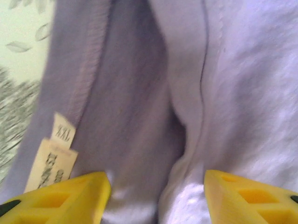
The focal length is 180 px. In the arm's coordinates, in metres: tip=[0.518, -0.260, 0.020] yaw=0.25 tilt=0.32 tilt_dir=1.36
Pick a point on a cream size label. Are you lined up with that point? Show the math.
Cream size label: at (63, 131)
Going straight down, the gripper lands at: (154, 179)
Error right in the picture ≈ -0.041 m
Error up in the picture ≈ 0.028 m
Picture right, in the arm's axes = (cos(yaw), sin(yaw)) = (cos(0.25), sin(0.25)) = (0.969, 0.247)
Picture up, in the arm's axes = (-sin(yaw), cos(yaw)) = (-0.247, 0.969)
Move = error right × picture right + error up × picture up = -0.041 × (0.969, 0.247) + 0.028 × (-0.247, 0.969) = (-0.047, 0.017) m
New position = tip + move = (0.518, -0.260) + (-0.047, 0.017) = (0.471, -0.243) m
Distance to move = √((-0.047)² + 0.017²) = 0.050 m
Lined up (within 0.02 m)? 0.050 ≥ 0.02, so no
